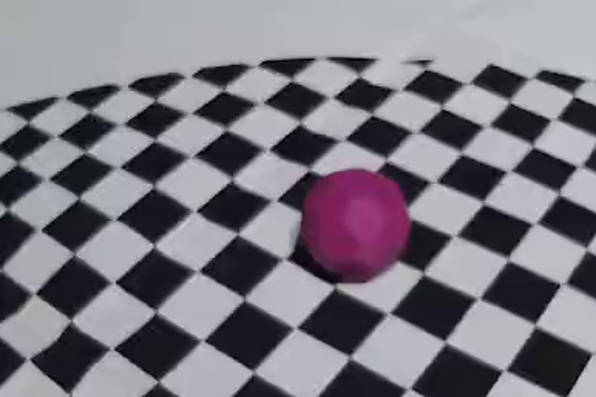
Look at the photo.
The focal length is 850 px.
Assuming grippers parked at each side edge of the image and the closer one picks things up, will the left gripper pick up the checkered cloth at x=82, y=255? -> yes
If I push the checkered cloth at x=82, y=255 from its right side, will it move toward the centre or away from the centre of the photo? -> away from the centre
